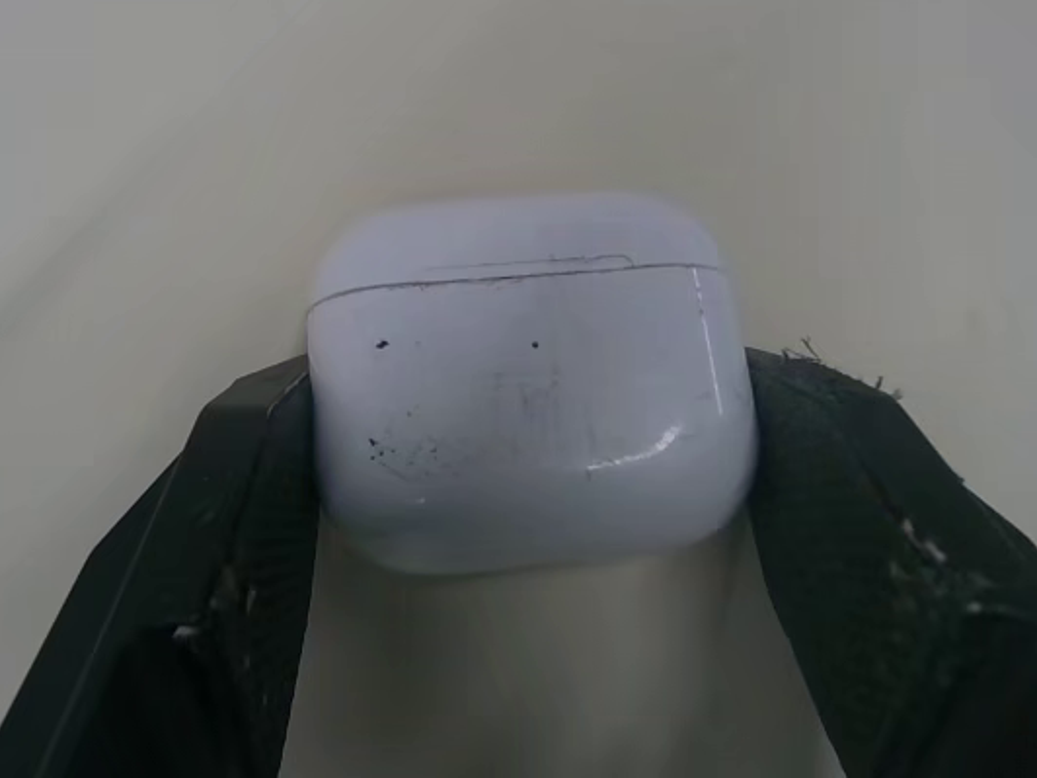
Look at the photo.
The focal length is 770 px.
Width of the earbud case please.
From the image, the width of the earbud case is estimated at 0.048 meters.
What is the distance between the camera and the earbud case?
Along the camera's viewing axis, the earbud case is 0.081 meters out.
